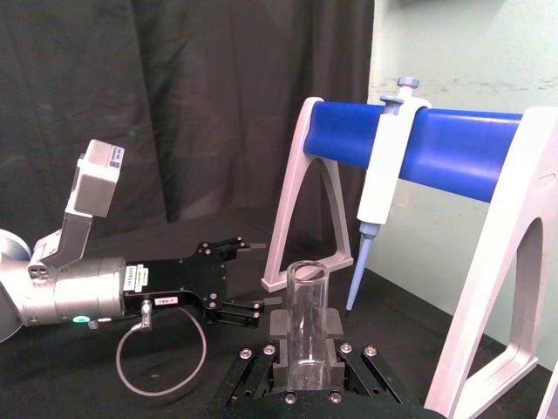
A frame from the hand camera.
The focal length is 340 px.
Input: Distance of the point at column 273, row 176 from the lens? Tell me briefly.
Output: The camera is 83.0 cm from the point at column 273, row 176.
Input: How far back from the lens is the point at column 420, row 129? Tell me briefly.
Output: I'd say 31.5 cm.
Input: Compare the depth of the point at column 483, row 291 and the point at column 316, row 273. Which is farther? Tell me briefly.
Output: It's the point at column 483, row 291.
Input: which is deeper the point at column 442, row 328 or the point at column 23, row 197
Tell me briefly.
Output: I think the point at column 23, row 197.
